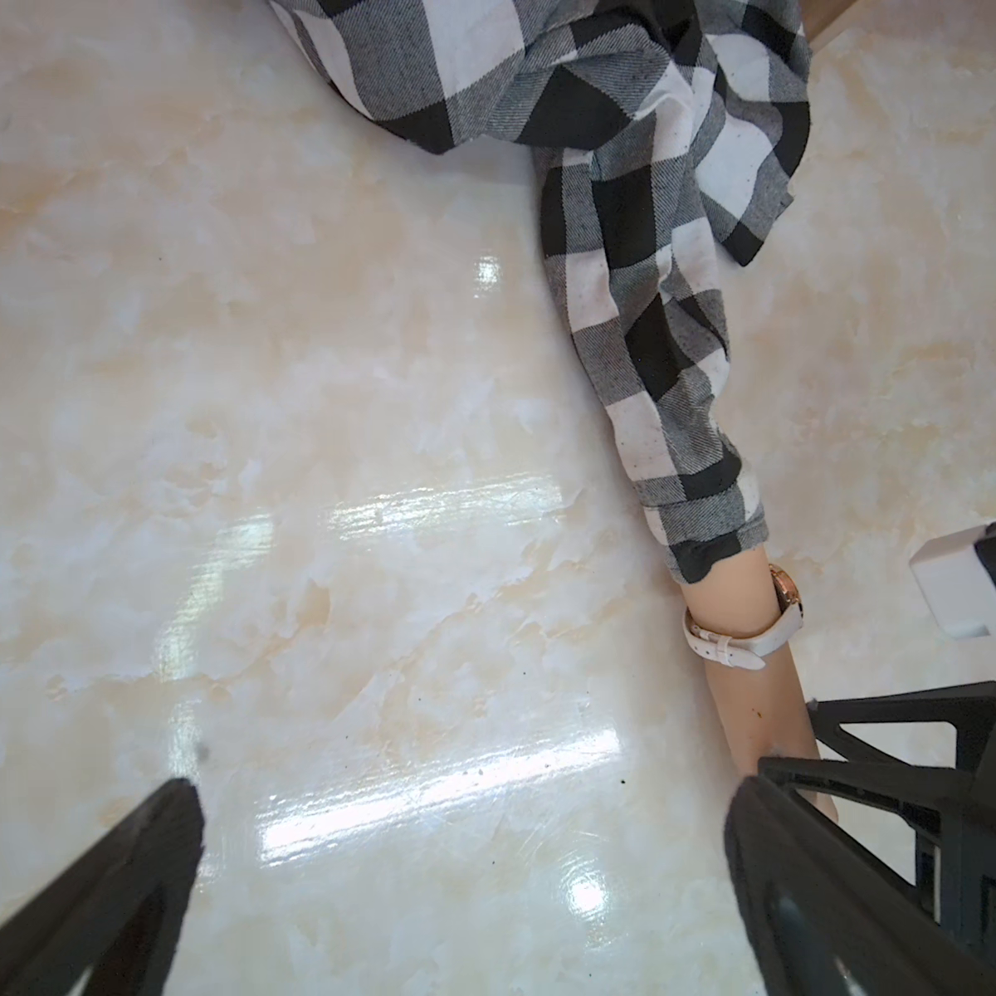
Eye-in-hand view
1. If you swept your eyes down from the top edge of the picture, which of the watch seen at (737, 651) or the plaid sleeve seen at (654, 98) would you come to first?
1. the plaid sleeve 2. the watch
1. the plaid sleeve
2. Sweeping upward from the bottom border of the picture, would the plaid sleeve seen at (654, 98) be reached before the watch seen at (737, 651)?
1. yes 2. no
2. no
